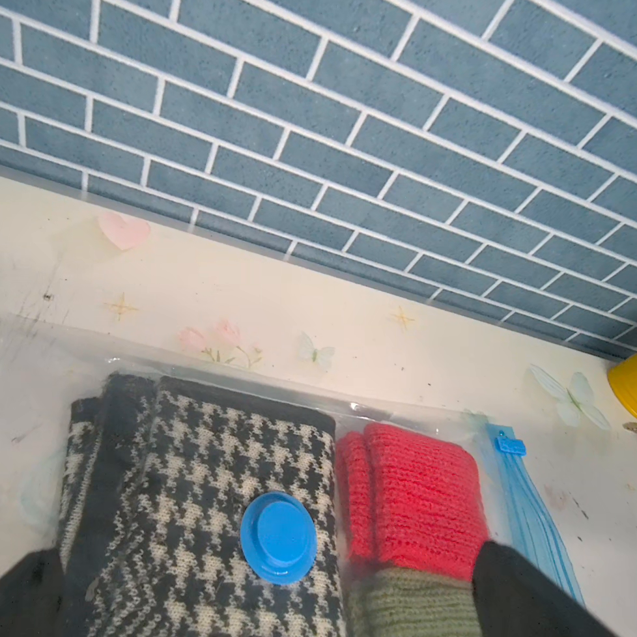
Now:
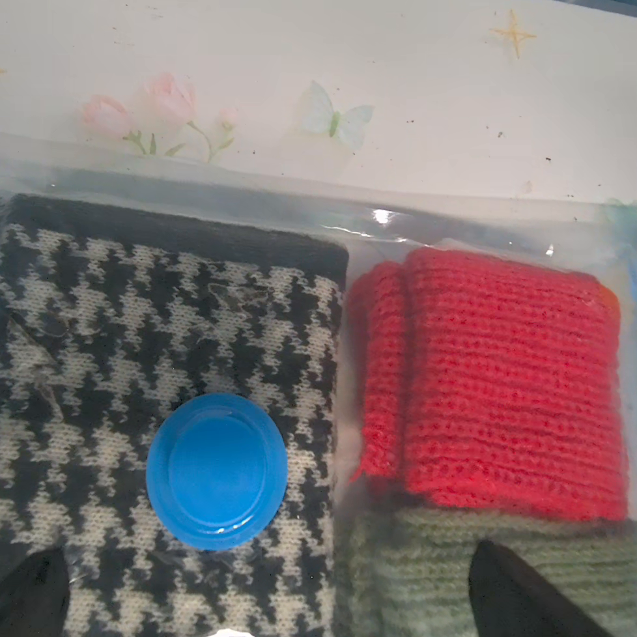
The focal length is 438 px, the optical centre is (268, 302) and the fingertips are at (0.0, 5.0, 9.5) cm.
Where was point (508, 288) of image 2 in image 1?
[419, 447]
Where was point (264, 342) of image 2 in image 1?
[299, 464]
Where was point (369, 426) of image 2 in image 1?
[353, 524]
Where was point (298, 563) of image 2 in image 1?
[325, 599]
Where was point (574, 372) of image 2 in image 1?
[458, 495]
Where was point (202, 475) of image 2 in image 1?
[275, 534]
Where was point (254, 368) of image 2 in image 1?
[294, 480]
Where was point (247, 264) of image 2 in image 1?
[288, 422]
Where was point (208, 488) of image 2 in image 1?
[279, 541]
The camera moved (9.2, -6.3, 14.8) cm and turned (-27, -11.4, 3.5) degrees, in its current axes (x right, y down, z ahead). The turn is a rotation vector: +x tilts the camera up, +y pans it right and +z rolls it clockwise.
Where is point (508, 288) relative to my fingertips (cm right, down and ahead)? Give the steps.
In image 1: (419, 447)
Lens distortion: small, but non-square pixels can throw off triangulation
Depth by eye ≈ 20.1 cm
Right of the camera = (x − centre x) × depth / focal length = (508 − 268) × 20.1 / 438 = 11.0 cm
Down from the camera = (y − centre y) × depth / focal length = (288 − 302) × 20.1 / 438 = -0.6 cm
From the fingertips = (right, down, depth) − fingertips = (11.0, -0.6, 20.1) − (0.0, 5.0, 9.5) = (11.0, -5.6, 10.6) cm
Between the fingers? no
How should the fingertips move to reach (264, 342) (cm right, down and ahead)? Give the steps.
In image 1: (299, 464)
Lens distortion: small
Without the rotation = (299, 464) rotated by (27, 11.4, -3.5) degrees = (390, 247)
Shift in x = 390 − 264 = 126 px
Pixels from centre = 390 − 268 = 122 px
Depth = (focal length × move right − pixels from centre × move ahead) / shift = (438 × 9.2 − 122 × 14.8) / 126 = (4029.6 − 1805.6) / 126 = 2224 / 126 = 17.7 cm
Right of the camera = (x − centre x) × depth / focal length = (264 − 268) × 17.7 / 438 = -0.2 cm
Down from the camera = (y − centre y) × depth / focal length = (342 − 302) × 17.7 / 438 = 1.6 cm
From the fingertips = (right, down, depth) − fingertips = (-0.2, 1.6, 17.7) − (0.0, 5.0, 9.5) = (-0.2, -3.4, 8.2) cm
Between the fingers? no
